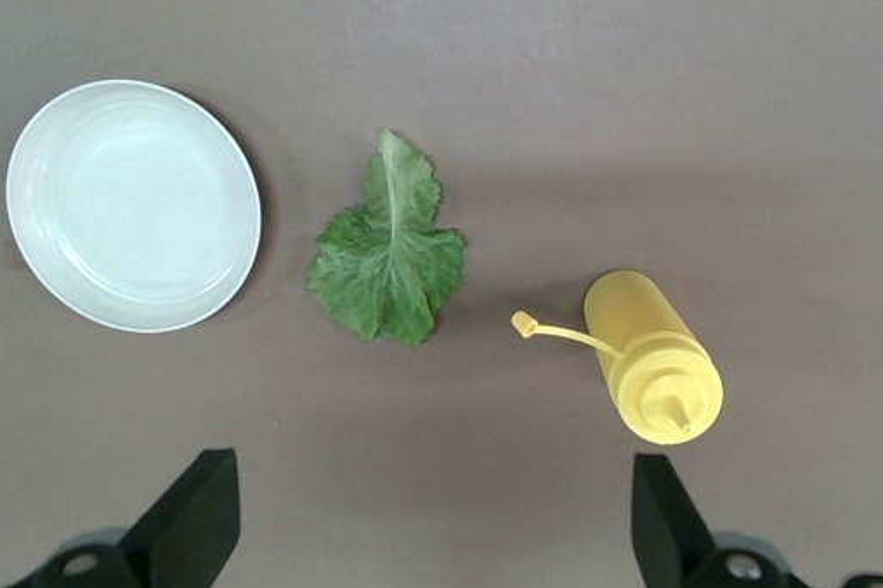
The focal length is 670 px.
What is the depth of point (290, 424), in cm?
57.9
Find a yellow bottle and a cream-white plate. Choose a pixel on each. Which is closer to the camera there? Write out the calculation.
Yellow bottle: at (661, 375), depth ≈ 38.1 cm
Cream-white plate: at (132, 193), depth ≈ 53.3 cm
Compare the depths: 38.1 < 53.3
Closer to the camera: yellow bottle
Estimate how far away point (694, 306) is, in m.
0.549
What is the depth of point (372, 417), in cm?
57.6
